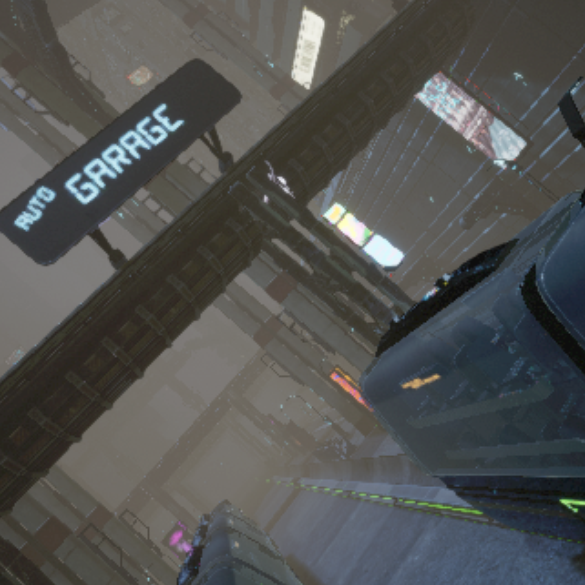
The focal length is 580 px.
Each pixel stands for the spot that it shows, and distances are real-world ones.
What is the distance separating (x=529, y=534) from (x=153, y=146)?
1480 cm

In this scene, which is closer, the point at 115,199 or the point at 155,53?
the point at 115,199

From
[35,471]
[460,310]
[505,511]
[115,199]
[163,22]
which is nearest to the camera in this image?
[505,511]

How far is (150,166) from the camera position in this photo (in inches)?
675

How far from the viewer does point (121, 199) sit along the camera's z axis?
16.8 meters

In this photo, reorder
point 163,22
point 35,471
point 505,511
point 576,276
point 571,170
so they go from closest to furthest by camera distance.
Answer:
point 576,276, point 505,511, point 35,471, point 571,170, point 163,22

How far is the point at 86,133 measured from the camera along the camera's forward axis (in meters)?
30.8

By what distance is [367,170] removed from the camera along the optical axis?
39048 mm

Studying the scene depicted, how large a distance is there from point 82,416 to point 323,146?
1174cm

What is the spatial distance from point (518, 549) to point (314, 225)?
1168 centimetres

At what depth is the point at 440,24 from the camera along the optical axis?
23023 mm

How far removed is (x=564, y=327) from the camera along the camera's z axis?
6.31 metres

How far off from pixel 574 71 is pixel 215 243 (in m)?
16.3

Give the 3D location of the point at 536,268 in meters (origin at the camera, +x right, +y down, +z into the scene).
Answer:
(2.83, -0.28, 6.48)

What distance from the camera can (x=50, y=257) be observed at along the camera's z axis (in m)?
16.1

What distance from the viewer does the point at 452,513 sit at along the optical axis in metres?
19.5

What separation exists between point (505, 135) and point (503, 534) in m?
20.1

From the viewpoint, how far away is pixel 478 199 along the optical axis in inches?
1180

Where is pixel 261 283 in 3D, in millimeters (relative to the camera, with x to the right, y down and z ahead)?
(-1414, -500, 29504)

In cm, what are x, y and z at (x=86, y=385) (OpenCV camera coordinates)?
(-584, 265, 1754)

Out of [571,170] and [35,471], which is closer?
[35,471]

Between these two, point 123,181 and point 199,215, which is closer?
point 123,181

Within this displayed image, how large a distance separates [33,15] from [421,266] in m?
27.7
